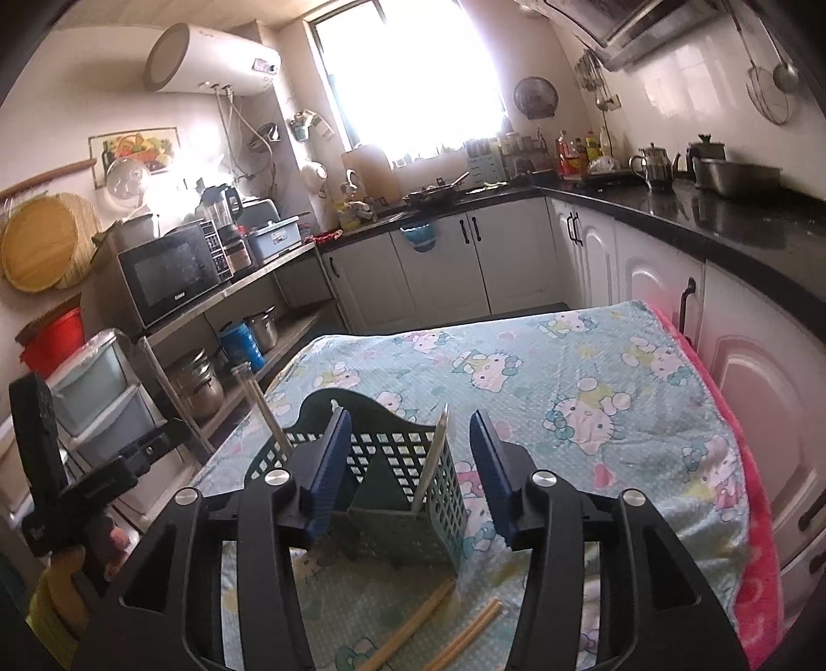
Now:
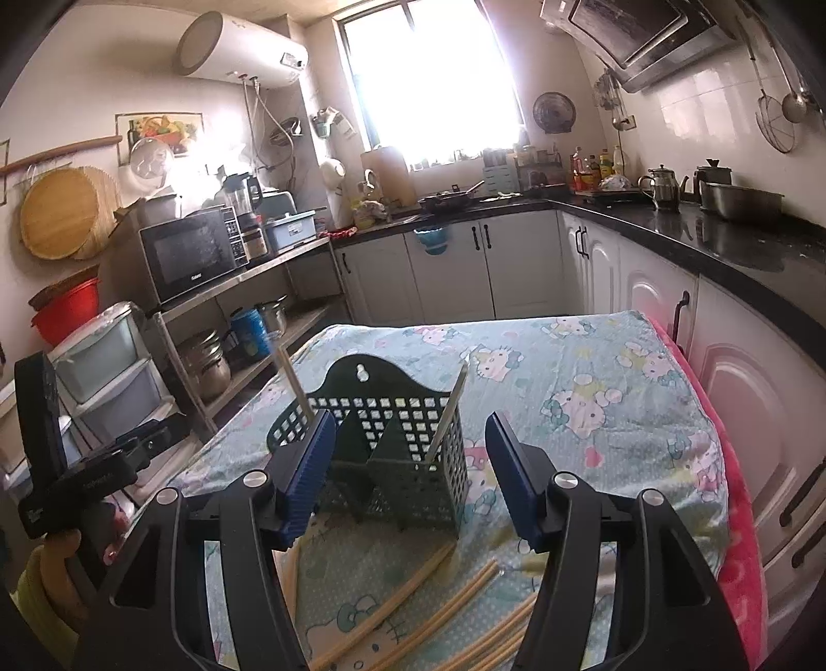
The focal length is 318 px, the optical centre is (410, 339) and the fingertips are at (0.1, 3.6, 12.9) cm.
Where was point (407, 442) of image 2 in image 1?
[395, 476]
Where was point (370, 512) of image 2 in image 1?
[362, 551]
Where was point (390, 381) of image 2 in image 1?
[369, 415]
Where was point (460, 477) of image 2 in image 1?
[456, 507]
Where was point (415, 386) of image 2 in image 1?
[397, 420]
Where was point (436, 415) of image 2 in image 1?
[423, 449]
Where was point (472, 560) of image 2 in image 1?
[473, 600]
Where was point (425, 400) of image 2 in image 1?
[409, 435]
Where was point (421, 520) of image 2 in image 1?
[417, 557]
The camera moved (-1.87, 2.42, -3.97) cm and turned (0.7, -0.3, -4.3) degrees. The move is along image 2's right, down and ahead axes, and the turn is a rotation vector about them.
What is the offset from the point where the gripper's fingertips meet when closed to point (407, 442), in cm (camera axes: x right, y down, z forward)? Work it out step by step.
Match in image 1: (395, 476)
Lens distortion: too large to triangulate
Depth ≈ 30.6 cm
Right of the camera ≈ -0.3 cm
Down from the camera ≈ 10.3 cm
Offset = (right, down, depth) - fingertips = (-0.3, 10.3, 30.6) - (0.1, 3.6, 12.9) = (-0.4, 6.7, 17.7) cm
Would the fingertips close on that exact spot? no
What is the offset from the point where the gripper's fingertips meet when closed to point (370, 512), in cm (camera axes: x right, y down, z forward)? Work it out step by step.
Match in image 1: (362, 551)
Lens distortion: too large to triangulate
Depth ≈ 28.9 cm
Right of the camera ≈ -4.1 cm
Down from the camera ≈ 17.6 cm
Offset = (right, down, depth) - fingertips = (-4.1, 17.6, 28.9) - (0.1, 3.6, 12.9) = (-4.2, 14.0, 16.0) cm
Would the fingertips close on that exact spot? no
